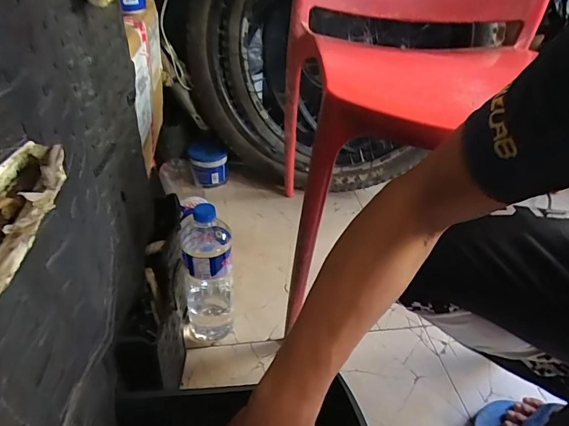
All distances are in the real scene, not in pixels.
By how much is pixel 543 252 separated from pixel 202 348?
524mm

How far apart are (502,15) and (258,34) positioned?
0.560m

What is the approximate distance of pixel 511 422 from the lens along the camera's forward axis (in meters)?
0.581

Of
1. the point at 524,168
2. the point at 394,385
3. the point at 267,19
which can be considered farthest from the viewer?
the point at 267,19

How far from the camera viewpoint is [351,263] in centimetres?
35.4

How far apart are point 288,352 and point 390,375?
396 mm

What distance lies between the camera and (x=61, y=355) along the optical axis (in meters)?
0.168

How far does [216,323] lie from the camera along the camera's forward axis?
0.687 meters

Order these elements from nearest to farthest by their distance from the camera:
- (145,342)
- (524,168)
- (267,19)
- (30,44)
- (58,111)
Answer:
(30,44) → (58,111) → (524,168) → (145,342) → (267,19)

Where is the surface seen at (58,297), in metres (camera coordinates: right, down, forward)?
(-0.096, 0.036, 0.165)

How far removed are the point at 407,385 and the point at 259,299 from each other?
0.303 metres

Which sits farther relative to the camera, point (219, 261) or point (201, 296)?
point (201, 296)

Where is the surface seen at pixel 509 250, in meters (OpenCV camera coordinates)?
(0.262, 0.044, 0.457)

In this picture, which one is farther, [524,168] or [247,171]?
[247,171]

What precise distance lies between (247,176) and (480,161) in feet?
2.787

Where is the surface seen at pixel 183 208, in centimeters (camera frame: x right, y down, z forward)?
(-21.5, -1.0, 83.1)

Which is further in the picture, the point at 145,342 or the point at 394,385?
the point at 394,385

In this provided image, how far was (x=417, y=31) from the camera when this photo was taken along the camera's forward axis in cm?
103.2

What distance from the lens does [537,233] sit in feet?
1.488

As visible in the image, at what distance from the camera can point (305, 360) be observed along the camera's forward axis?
328 millimetres

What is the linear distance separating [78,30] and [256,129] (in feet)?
2.345

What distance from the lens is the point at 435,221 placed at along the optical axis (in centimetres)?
35.0

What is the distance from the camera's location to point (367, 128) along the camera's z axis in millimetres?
435
